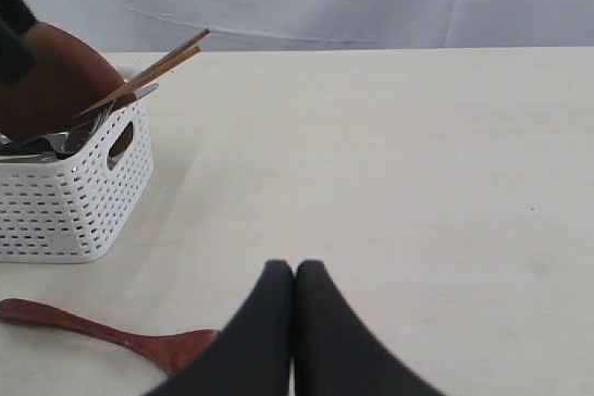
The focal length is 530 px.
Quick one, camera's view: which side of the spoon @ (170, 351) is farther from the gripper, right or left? left
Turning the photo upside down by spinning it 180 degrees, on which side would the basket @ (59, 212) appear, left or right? right
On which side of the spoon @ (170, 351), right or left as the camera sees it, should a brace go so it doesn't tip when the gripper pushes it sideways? left
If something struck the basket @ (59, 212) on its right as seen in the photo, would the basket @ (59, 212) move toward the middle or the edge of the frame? the edge
